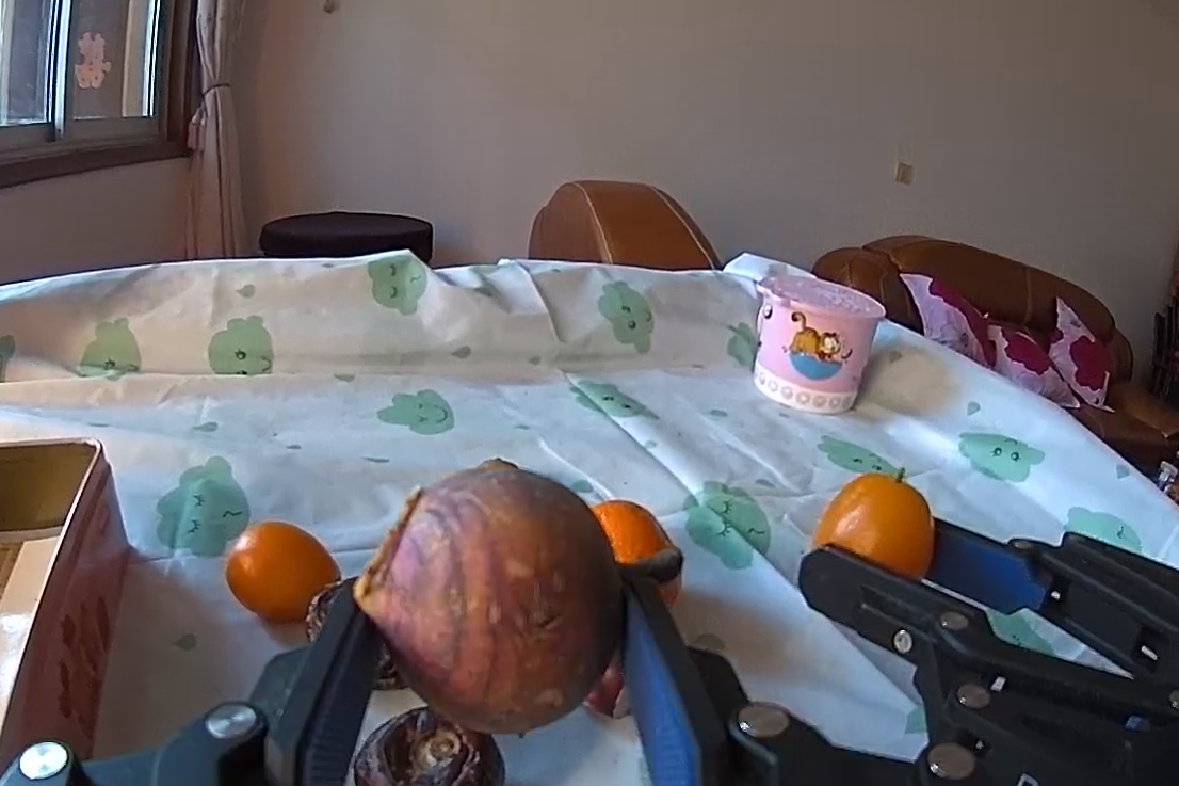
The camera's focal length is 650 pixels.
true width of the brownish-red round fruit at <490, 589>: 4.3cm.
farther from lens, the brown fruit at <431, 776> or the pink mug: The pink mug.
